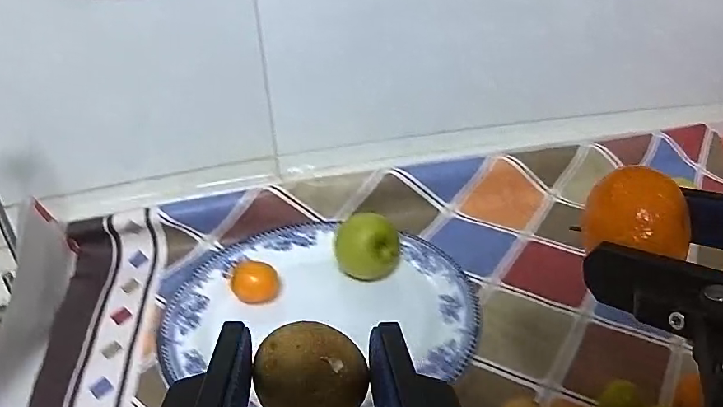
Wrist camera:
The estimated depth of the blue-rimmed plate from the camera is 0.33 m.
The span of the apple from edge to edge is 0.05 m.
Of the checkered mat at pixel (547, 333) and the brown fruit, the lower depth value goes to the brown fruit.
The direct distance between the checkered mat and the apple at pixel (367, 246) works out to 0.14 m.
